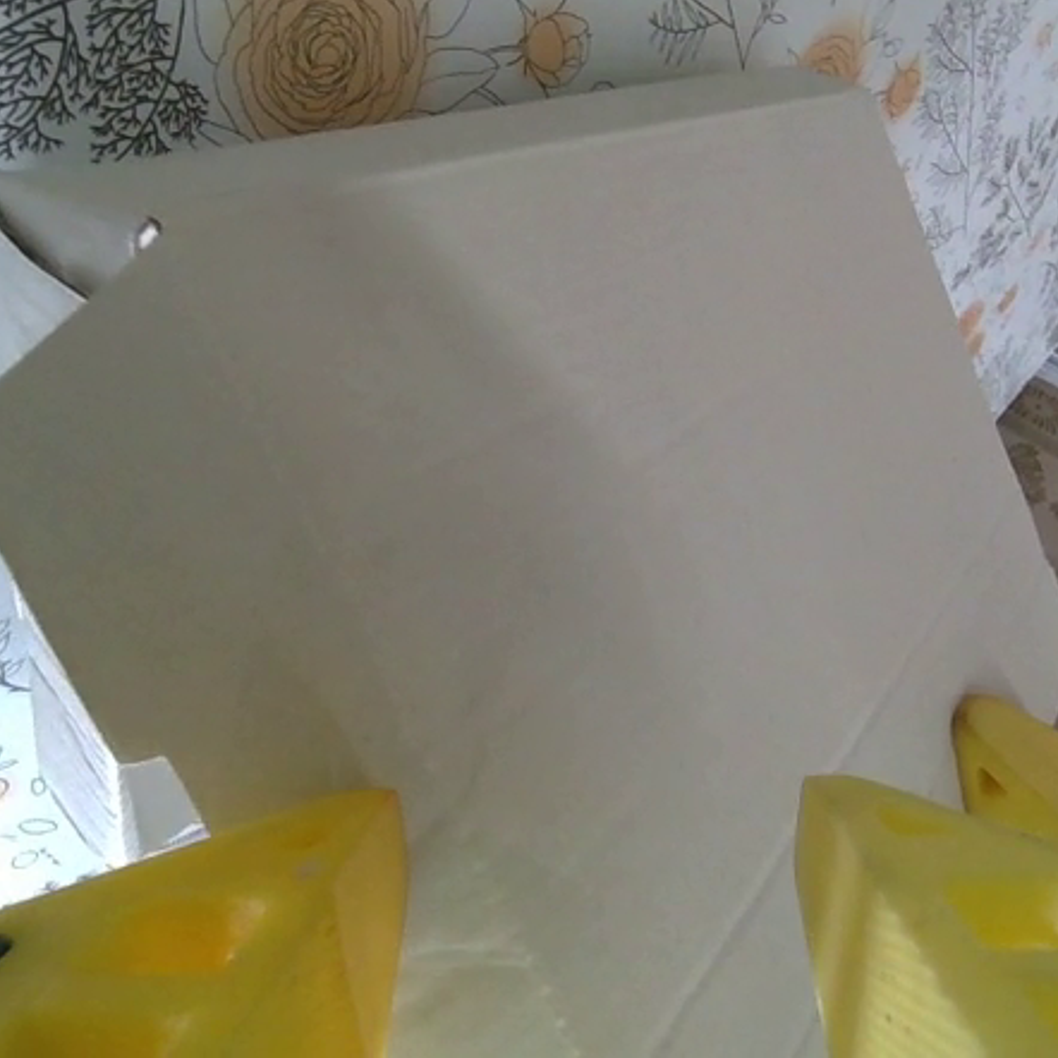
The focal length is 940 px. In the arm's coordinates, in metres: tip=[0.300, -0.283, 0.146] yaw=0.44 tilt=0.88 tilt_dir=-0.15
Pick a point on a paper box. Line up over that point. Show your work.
Paper box: pixel (523, 465)
Spot straight below the gripper: (479, 709)
Offset right in the picture ≈ 0.023 m
Offset up in the picture ≈ 0.007 m
Picture right, in the arm's axes = (cos(yaw), sin(yaw)) = (cos(0.44), sin(0.44)) = (0.905, 0.426)
Picture up, in the arm's axes = (-sin(yaw), cos(yaw)) = (-0.426, 0.905)
Move = offset right × picture right + offset up × picture up = 0.023 × (0.905, 0.426) + 0.007 × (-0.426, 0.905) = (0.018, 0.016) m
New position = tip + move = (0.300, -0.283) + (0.018, 0.016) = (0.318, -0.267) m
Length of the move = √(0.018² + 0.016²) = 0.024 m
Lined up already (within 0.02 m)? 0.024 ≥ 0.02, so no
